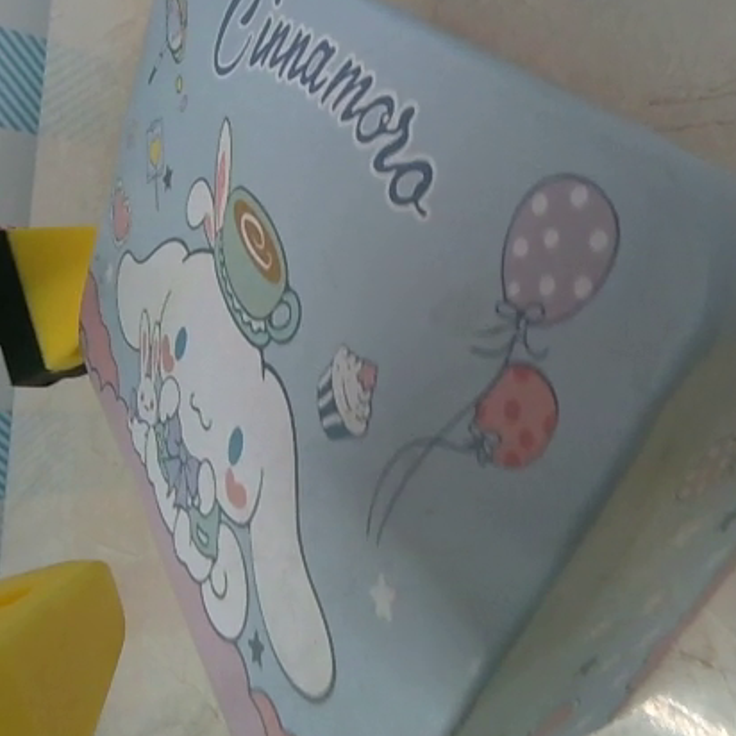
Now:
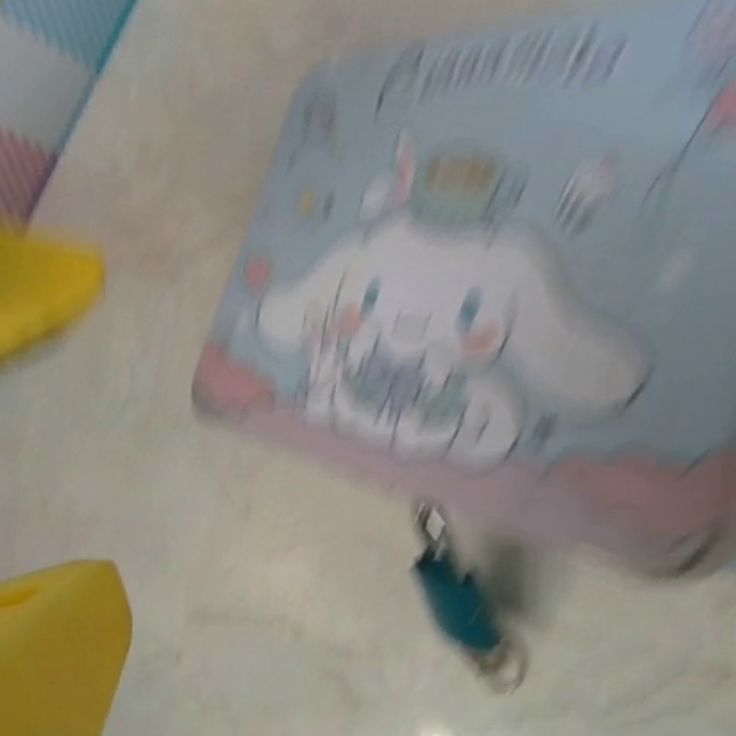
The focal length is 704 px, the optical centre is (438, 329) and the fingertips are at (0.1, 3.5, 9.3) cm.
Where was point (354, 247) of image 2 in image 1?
[177, 261]
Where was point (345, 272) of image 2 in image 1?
[169, 293]
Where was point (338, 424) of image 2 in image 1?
[148, 465]
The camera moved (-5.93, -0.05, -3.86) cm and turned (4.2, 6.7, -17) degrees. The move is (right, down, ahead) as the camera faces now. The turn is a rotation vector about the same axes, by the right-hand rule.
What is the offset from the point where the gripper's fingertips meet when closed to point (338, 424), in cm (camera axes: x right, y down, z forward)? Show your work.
Match in image 1: (148, 465)
Lens distortion: small
Corrected for the turn = (148, 465) rotated by (-4.2, -6.7, 17) degrees = (5, 418)
Disparity in x = 5 - 338 = -333 px
Pixels from centre = 5 - 438 = -433 px
Depth = (focal length × move right - pixels from centre × move ahead) / disparity = (704 × (-5.93) - (-433) × (-3.86)) / (-333) = (-4174.72 - 1671.38) / (-333) = -5846.1 / (-333) = 17.6 cm
Right of the camera = (x - centre x) × depth / focal length = (338 - 438) × 17.6 / 704 = -2.5 cm
Down from the camera = (y - centre y) × depth / focal length = (424 - 329) × 17.6 / 704 = 2.4 cm
Offset = (right, down, depth) - fingertips = (-2.5, 2.4, 17.6) - (0.1, 3.5, 9.3) = (-2.6, -1.1, 8.3) cm
If I closed now, would that point be between the fingertips? no
